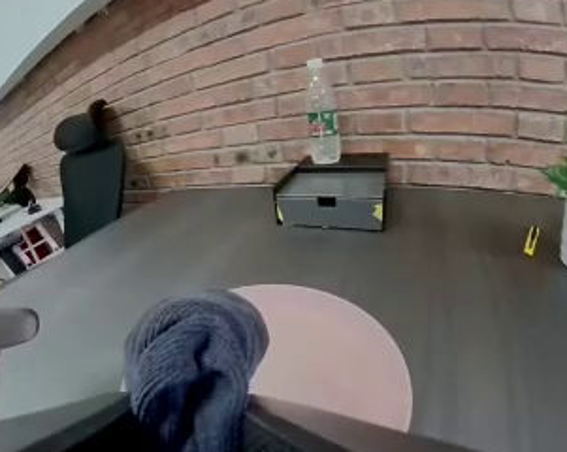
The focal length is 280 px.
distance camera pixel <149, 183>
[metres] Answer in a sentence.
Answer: It's roughly 0.984 m from the lens.
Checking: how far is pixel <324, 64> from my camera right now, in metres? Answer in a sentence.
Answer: It's about 0.650 m away.
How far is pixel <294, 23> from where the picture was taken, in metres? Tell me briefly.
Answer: Roughly 0.624 m.
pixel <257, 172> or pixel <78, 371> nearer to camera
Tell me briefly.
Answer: Should be pixel <78, 371>.
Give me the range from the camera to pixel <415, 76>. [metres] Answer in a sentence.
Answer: Its depth is about 0.602 m.
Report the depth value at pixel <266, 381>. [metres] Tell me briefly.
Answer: 0.250 m or so.
